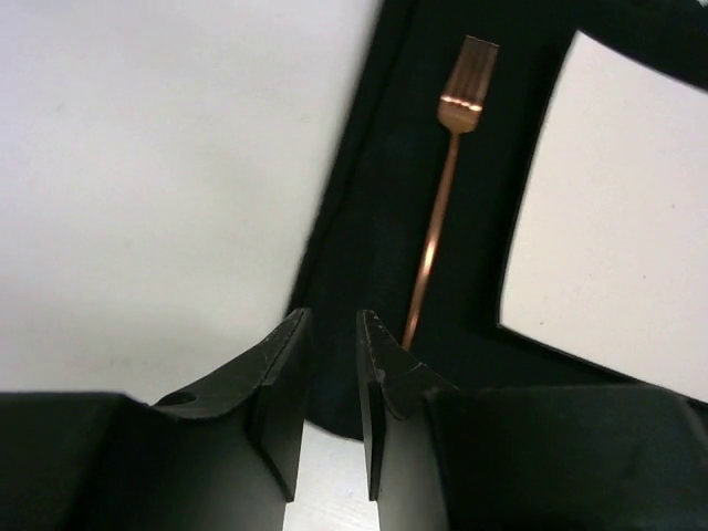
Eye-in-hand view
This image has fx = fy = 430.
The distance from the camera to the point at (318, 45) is 299 mm.
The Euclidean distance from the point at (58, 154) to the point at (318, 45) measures 182 mm.
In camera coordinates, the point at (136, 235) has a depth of 263 mm.
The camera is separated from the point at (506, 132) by 297 mm.
